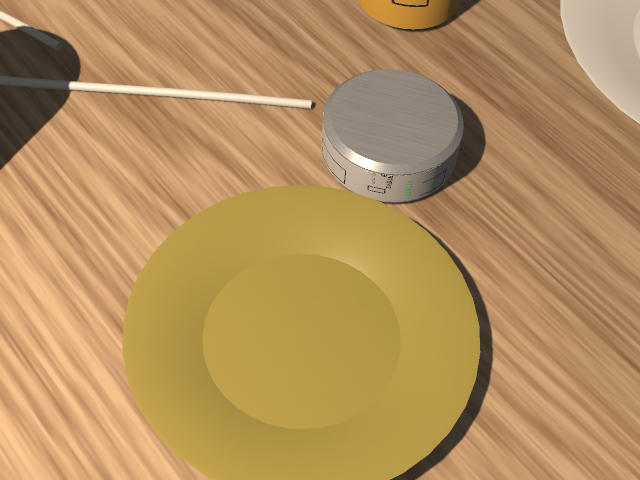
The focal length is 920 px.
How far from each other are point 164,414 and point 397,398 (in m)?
0.119

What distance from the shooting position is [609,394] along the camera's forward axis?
1.597 feet

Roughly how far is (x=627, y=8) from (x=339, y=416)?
0.379 m

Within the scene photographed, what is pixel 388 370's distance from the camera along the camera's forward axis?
19.12 inches

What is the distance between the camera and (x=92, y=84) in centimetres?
59.4

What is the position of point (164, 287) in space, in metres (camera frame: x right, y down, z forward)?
(-0.085, 0.026, 0.500)

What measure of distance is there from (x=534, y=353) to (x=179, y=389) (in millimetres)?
192

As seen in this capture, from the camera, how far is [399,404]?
0.469 meters

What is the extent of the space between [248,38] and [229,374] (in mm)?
258

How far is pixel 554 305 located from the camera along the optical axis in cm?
51.7

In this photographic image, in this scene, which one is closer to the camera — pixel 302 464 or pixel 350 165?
pixel 302 464

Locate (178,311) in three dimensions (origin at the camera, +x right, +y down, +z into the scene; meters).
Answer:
(-0.076, 0.039, 0.495)

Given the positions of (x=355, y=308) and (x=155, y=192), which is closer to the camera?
(x=355, y=308)

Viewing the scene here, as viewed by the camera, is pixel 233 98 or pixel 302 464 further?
pixel 233 98

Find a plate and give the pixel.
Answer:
(301, 338)

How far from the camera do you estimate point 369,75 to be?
56.7 cm

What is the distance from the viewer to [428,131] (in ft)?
1.778

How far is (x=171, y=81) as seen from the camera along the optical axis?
0.606m
